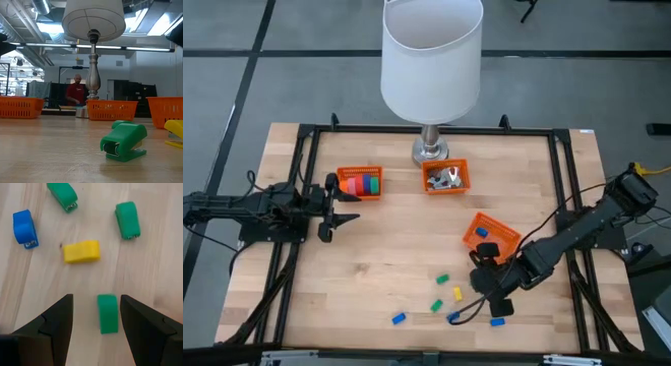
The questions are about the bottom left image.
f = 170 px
Operator: How far is the yellow stapler seen at (81, 251) from the end effector fingertips?
Robot: roughly 0.067 meters
Operator: How far is the green stapler seen at (108, 313) from the end effector fingertips?
Robot: roughly 0.049 meters
